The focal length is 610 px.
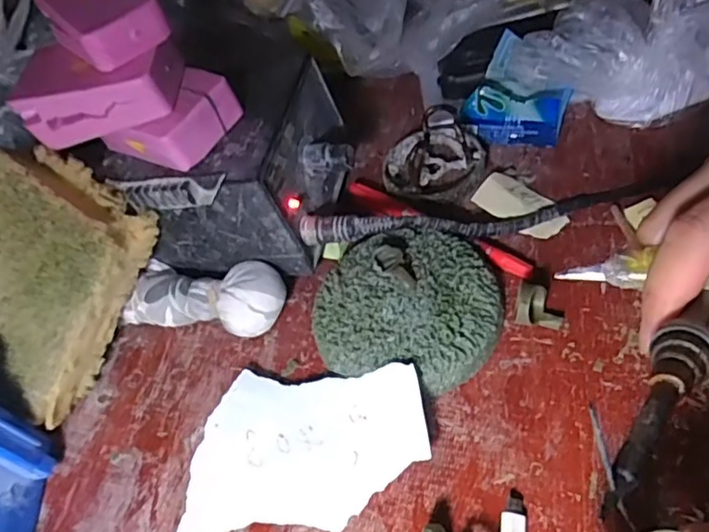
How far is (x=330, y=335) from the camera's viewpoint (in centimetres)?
33.3

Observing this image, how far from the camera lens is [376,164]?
17.33 inches

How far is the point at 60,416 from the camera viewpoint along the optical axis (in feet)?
1.135

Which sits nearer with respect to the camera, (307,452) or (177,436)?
(307,452)

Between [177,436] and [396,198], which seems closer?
[177,436]

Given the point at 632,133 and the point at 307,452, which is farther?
the point at 632,133

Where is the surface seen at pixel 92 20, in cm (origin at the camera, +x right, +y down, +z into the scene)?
(-12.7, -11.9, 31.9)

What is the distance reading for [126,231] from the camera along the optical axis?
0.350 metres

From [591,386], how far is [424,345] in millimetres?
88

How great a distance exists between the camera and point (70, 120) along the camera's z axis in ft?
1.112

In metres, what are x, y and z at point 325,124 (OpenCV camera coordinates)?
(-0.017, -0.090, 0.402)

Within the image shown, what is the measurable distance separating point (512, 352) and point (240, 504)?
0.162 metres

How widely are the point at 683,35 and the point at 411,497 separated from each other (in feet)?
1.089

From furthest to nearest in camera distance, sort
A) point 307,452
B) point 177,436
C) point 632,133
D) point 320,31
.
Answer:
1. point 320,31
2. point 632,133
3. point 177,436
4. point 307,452

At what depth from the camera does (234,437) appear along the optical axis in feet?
1.079

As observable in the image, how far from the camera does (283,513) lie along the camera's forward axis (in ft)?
0.978

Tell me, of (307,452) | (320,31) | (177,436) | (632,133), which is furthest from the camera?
(320,31)

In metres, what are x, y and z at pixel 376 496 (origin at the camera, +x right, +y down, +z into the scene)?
(0.011, 0.113, 0.290)

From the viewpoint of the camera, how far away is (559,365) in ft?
1.013

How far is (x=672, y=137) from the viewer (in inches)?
15.17

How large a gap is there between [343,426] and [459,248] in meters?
0.120

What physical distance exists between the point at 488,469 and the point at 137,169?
25.3 cm

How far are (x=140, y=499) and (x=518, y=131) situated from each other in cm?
32.2
